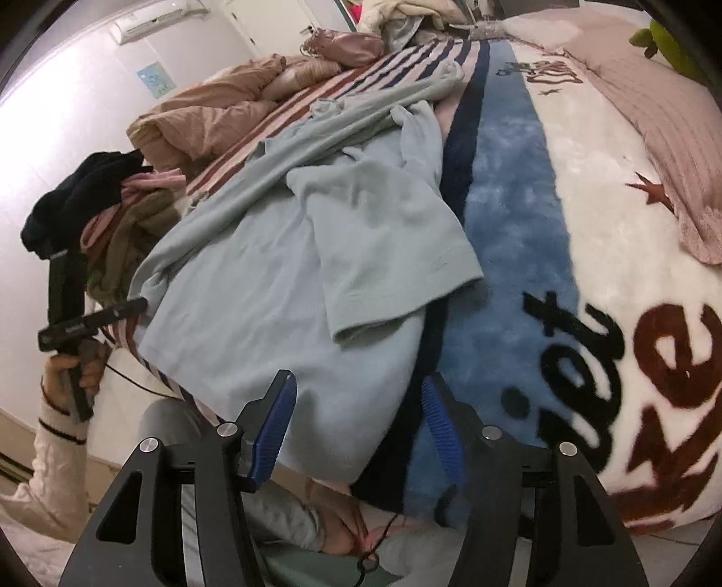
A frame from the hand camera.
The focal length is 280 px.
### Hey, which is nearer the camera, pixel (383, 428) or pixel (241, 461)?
Pixel (241, 461).

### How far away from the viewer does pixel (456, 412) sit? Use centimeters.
~8.4 cm.

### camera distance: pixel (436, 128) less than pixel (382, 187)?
No.

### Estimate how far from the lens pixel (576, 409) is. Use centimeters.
~8.1 cm.

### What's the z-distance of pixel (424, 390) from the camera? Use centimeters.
~10.9 cm.

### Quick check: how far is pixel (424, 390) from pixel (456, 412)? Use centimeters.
~2.6 cm.

